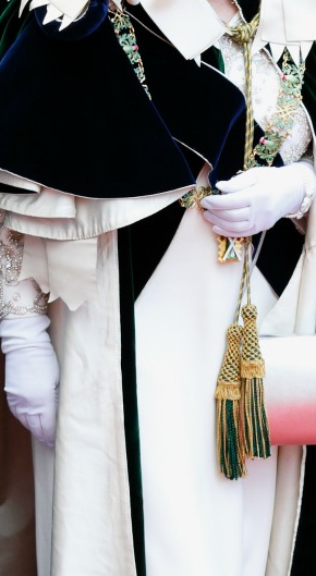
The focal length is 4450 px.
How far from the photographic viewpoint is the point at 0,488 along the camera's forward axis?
664cm

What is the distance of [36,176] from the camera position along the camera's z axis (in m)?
5.99

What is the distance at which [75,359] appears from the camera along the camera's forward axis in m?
6.14

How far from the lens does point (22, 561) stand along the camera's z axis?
6631 millimetres

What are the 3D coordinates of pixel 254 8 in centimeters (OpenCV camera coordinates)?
(14, -40, 634)

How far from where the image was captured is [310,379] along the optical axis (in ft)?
20.2

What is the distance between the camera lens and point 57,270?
20.1ft

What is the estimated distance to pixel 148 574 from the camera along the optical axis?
6.16 meters

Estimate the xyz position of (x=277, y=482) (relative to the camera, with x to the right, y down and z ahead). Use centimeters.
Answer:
(17, 28, 647)

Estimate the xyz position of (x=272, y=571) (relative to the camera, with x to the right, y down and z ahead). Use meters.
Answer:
(0.17, 0.41, 6.43)

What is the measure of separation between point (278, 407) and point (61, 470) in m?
0.31

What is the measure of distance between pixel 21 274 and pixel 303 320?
0.45 meters

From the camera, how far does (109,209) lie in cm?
605

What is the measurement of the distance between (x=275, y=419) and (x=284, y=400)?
0.03 meters

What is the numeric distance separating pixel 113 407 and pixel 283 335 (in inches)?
11.8

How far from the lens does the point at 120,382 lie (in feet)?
20.1
